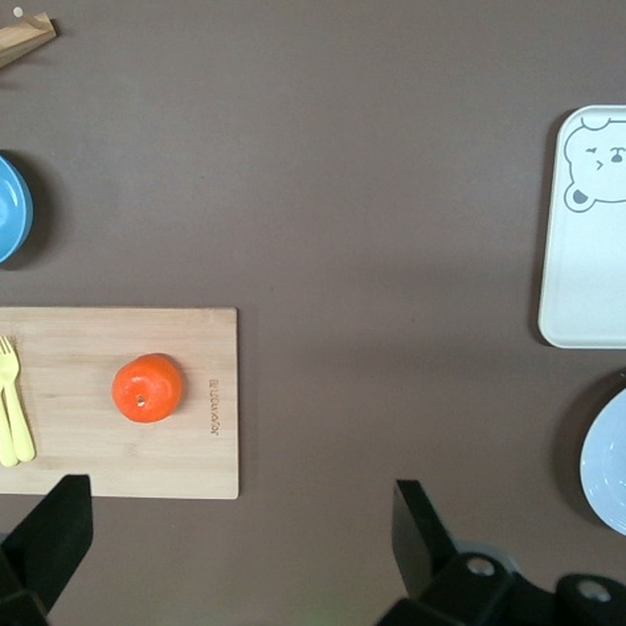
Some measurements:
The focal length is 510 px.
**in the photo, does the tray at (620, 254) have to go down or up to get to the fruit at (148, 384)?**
down

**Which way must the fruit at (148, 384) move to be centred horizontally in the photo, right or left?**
right

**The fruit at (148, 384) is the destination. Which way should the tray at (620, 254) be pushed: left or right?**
left

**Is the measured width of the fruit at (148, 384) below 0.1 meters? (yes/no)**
yes

